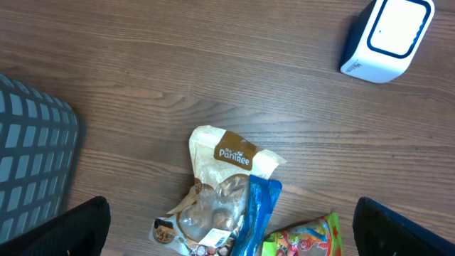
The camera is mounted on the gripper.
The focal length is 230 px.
Looking at the image, is the white barcode scanner seen at (389, 28) situated on the gripper's left or right?
right
In the direction the gripper is pointing, how far off is the blue packet seen at (264, 188) in cm? A rough figure will do.
23
in gripper frame, up/down to the white barcode scanner seen at (389, 28) in cm? A rough figure will do.
up 6
how far left or right do the fingers have to go to be in line with the blue packet seen at (264, 188)
(Unit: cm) A rough figure will do.
right 6
Compute the distance along the gripper's forward axis from the finger tips to the white barcode scanner seen at (389, 28). (Unit: cm) A rough figure will do.
32
